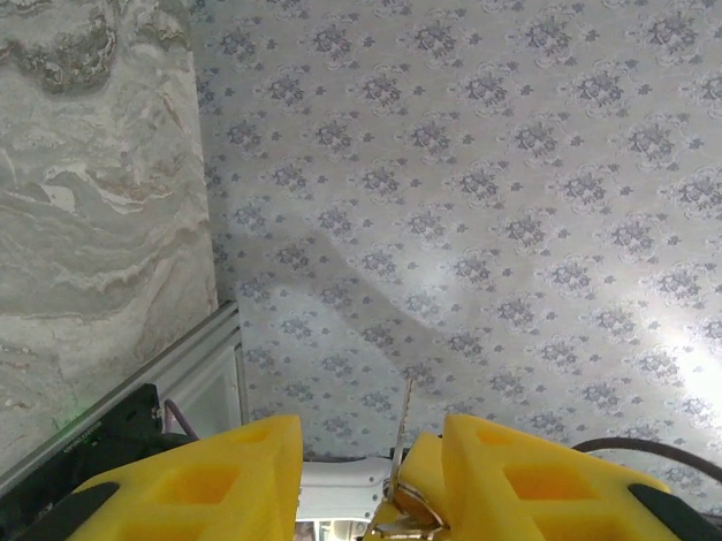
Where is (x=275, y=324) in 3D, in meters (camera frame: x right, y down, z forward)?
(-0.135, 0.085, 0.719)

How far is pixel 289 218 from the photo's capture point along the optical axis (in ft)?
2.161

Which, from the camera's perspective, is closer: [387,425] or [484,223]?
[484,223]

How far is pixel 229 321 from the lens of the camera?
69.7 cm

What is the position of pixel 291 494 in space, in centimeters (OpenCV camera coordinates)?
(-1.3, 4.1, 8.3)

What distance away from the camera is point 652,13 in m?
0.491

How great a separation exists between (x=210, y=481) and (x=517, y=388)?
2.179ft

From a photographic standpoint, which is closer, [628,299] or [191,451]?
[191,451]

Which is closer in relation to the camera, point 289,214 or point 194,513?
point 194,513

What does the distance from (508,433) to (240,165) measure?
63.1 cm

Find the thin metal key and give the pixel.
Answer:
[400, 440]

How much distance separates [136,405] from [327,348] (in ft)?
0.977

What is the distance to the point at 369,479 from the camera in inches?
18.24

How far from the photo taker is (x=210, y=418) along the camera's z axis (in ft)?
2.157

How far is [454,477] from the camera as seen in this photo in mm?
82

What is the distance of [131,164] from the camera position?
0.467 meters

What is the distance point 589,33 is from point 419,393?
1.739 feet

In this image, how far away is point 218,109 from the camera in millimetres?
631
